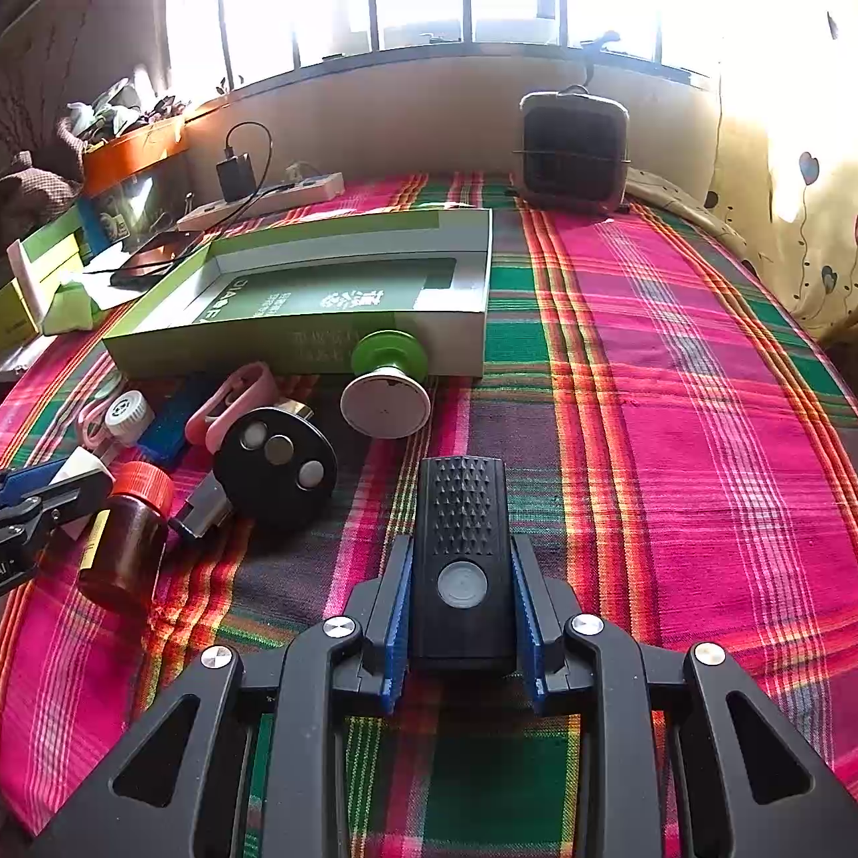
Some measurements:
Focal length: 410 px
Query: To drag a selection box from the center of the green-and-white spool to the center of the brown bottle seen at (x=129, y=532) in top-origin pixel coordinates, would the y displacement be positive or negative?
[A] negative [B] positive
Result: [B]
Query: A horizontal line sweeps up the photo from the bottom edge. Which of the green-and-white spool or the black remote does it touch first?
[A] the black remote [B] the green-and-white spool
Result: [A]
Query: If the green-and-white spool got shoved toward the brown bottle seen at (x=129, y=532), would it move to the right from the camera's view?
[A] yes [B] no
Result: [B]
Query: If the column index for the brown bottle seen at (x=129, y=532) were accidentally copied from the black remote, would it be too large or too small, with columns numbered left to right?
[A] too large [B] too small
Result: [A]
